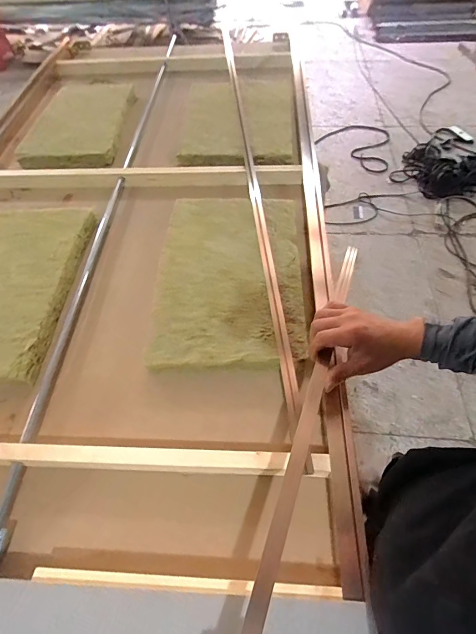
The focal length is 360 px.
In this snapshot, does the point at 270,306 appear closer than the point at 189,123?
Yes

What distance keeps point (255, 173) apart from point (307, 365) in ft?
1.956

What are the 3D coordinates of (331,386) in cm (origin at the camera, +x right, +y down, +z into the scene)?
(13.0, 9.7, 49.4)

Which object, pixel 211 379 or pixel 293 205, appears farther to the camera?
pixel 293 205

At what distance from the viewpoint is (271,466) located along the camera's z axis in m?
0.528

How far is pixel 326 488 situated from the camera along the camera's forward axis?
547 millimetres

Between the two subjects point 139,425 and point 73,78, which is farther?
point 73,78

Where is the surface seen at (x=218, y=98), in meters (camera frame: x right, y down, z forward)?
(-0.065, -0.733, 1.196)

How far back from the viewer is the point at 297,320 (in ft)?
2.184

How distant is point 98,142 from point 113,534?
107.7cm

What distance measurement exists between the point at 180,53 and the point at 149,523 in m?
1.862

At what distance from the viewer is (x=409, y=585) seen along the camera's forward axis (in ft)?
1.144

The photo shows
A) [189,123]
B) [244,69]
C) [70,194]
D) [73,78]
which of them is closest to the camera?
[70,194]

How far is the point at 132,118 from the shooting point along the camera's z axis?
121.9 centimetres

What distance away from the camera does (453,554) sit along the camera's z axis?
316 millimetres

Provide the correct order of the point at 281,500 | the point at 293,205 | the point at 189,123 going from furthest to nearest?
the point at 189,123, the point at 293,205, the point at 281,500

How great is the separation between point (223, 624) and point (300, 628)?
0.092m

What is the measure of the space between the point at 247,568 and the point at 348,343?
0.347 metres

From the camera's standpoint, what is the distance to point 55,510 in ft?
1.829

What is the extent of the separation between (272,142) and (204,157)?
0.202 m

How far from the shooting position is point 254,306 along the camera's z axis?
2.266 ft

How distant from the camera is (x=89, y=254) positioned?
896 mm

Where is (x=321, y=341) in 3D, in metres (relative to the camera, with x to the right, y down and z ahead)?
(0.119, 0.035, 0.509)
